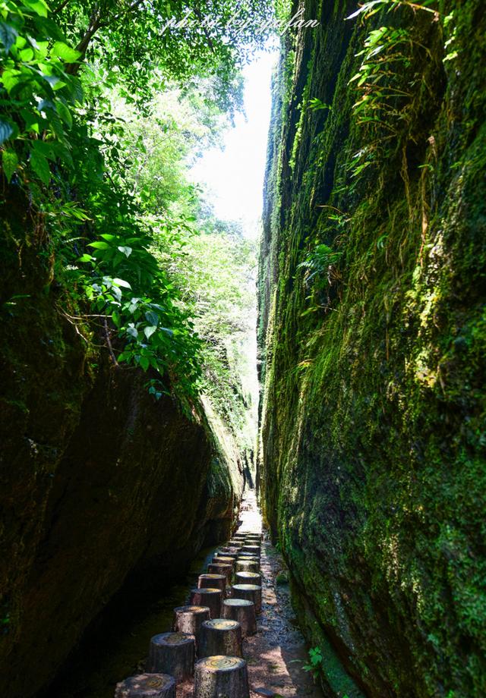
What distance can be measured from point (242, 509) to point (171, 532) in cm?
1956

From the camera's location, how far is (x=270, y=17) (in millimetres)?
7500

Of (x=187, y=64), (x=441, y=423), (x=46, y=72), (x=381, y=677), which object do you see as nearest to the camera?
(x=46, y=72)

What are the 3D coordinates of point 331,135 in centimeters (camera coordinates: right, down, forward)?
(118, -285, 533)

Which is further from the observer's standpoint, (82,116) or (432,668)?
(82,116)

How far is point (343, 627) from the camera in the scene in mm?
2904

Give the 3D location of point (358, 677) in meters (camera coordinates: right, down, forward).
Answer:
(0.79, 2.25, 2.74)

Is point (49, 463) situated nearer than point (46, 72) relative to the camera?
No

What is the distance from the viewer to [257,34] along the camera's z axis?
7.22 meters

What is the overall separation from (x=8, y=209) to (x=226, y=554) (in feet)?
29.2

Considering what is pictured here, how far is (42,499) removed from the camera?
2.50 m

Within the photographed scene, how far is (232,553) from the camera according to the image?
9359 millimetres

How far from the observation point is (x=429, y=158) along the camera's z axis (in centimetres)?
242

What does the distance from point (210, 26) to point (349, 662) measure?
8.29 metres

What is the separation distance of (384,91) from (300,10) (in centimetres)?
637

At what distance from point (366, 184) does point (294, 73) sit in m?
6.83

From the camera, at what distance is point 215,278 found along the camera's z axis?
11023 mm

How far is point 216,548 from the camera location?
12.2m

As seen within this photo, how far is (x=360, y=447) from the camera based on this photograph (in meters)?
2.68

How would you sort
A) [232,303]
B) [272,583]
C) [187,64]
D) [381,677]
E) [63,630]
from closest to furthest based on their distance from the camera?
1. [381,677]
2. [63,630]
3. [187,64]
4. [272,583]
5. [232,303]

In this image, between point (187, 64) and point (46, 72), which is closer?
point (46, 72)

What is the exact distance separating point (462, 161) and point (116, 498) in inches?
155

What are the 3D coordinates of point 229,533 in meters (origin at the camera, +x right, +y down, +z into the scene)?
(-0.48, 6.71, 14.52)
